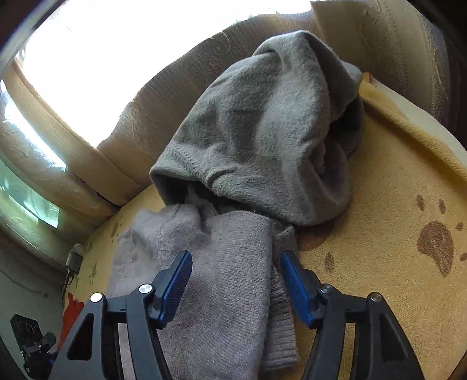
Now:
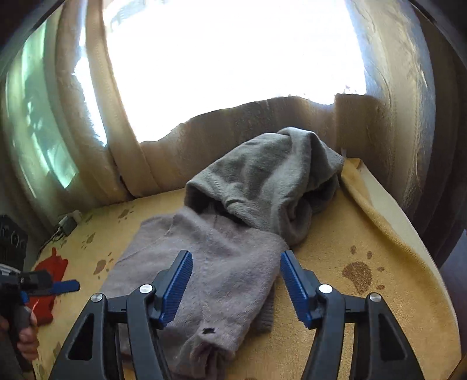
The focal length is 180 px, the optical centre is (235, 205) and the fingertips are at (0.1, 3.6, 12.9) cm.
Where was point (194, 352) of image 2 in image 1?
out of view
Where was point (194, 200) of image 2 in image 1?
[168, 190]
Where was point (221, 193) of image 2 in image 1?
[196, 169]
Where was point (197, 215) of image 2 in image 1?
[180, 209]
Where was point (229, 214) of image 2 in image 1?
[219, 198]
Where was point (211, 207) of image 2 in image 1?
[191, 193]
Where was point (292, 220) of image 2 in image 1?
[323, 177]
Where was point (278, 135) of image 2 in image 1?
[254, 57]
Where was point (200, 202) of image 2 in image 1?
[178, 190]
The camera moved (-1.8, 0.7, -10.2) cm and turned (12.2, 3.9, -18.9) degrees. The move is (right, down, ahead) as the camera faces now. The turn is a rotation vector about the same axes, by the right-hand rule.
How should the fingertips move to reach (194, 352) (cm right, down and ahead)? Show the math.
In image 1: out of view, so can't triangulate
Depth by eye: about 10.5 cm
Right of the camera: about -3.3 cm
Down from the camera: about 11.6 cm
Offset = (right, down, depth) - fingertips = (-3.3, 11.6, 10.5) - (0.1, 3.6, 12.9) = (-3.4, 8.0, -2.4) cm
Would the fingertips close on that exact spot? no
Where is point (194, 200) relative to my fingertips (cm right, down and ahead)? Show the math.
In image 1: (168, 190)
Lens distortion: small
Corrected for the turn = (168, 190) rotated by (-12.2, -3.9, 18.9) degrees = (157, 204)
Shift in x = 157 - 194 = -37 px
Pixels from centre = 157 - 235 = -78 px
Depth = (focal length * move right - pixels from centre * move ahead) / shift = (180 * (-1.8) - (-78) * (-10.2)) / (-37) = (-324 - 795.6) / (-37) = -1119.6 / (-37) = 30.3 cm
Right of the camera: about -7.1 cm
Down from the camera: about -0.9 cm
Offset = (right, down, depth) - fingertips = (-7.1, -0.9, 30.3) - (0.1, 3.6, 12.9) = (-7.2, -4.5, 17.4) cm
Would the fingertips close on that exact spot? no
